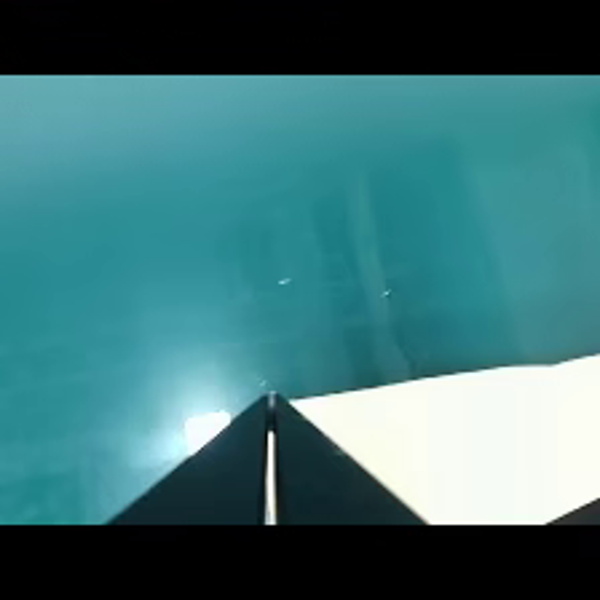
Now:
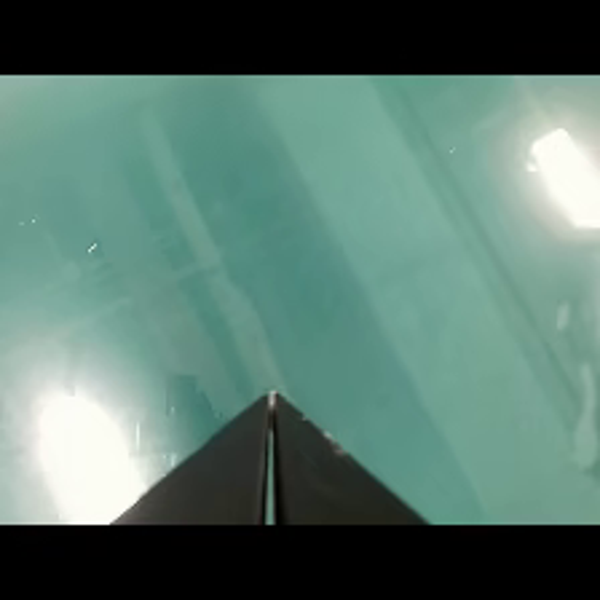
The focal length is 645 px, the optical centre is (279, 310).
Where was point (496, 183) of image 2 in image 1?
out of view
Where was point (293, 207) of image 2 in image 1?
[594, 304]
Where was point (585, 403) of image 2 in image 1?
out of view
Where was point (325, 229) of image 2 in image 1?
out of view
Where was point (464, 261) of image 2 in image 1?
out of view
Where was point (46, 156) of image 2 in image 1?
[367, 204]
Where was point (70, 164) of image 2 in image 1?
[387, 216]
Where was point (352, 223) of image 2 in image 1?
out of view
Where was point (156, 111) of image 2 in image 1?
[477, 183]
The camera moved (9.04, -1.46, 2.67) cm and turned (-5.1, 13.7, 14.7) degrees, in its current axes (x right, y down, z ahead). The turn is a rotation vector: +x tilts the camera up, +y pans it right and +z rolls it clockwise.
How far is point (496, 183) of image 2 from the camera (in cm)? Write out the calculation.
In image 1: out of view, so can't triangulate
Estimated depth ≈ 50.7 cm
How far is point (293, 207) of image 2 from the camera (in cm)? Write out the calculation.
In image 1: (594, 304)
Lens distortion: small
With the camera's turn undone = (594, 304) rotated by (5.1, -13.7, -14.7) degrees = (406, 194)
Disparity in x = 406 − 293 = 113 px
Pixels from centre = 406 − 279 = 127 px
Depth = (focal length × move right − pixels from centre × move ahead) / disparity = (645 × 9.04 − 127 × 2.67) / 113 = (5830.8 − 339.09) / 113 = 5491.71 / 113 = 48.6 cm
